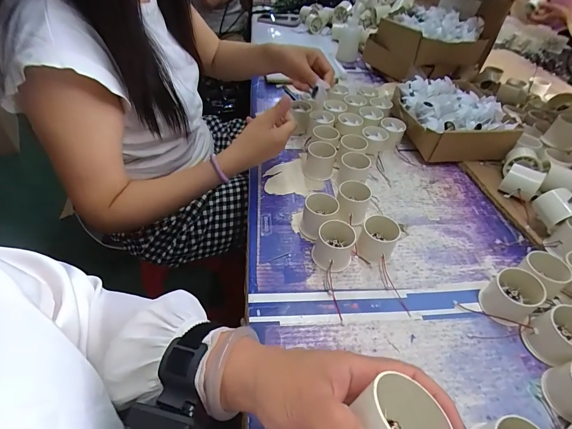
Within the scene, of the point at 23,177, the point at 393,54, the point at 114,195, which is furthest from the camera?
the point at 23,177

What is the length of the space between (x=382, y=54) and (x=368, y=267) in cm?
77.1

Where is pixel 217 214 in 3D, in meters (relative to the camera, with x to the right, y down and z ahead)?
(-0.145, -0.001, 0.676)

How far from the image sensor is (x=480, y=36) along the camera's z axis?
2.547 ft

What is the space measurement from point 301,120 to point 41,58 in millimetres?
459

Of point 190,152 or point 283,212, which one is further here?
point 190,152

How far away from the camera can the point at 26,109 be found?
0.407 metres

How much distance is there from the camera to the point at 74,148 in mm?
421

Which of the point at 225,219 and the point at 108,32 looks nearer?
the point at 108,32

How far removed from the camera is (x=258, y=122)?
501mm

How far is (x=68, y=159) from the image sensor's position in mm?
437

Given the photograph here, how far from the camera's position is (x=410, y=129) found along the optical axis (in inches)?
25.71

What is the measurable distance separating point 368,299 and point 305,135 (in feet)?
1.260

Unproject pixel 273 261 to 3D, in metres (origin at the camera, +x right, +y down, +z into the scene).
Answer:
(-0.017, 0.066, 0.452)

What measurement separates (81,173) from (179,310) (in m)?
0.287

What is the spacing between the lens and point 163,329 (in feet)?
0.930

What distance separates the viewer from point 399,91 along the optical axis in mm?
691

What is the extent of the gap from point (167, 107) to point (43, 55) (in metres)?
0.201

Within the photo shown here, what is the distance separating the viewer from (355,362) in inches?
8.56

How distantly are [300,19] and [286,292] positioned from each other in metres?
1.144

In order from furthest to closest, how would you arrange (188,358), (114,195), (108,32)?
(114,195)
(108,32)
(188,358)

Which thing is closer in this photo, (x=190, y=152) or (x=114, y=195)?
(x=114, y=195)

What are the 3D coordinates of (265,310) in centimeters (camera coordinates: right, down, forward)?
(-2.5, 11.9, 39.8)
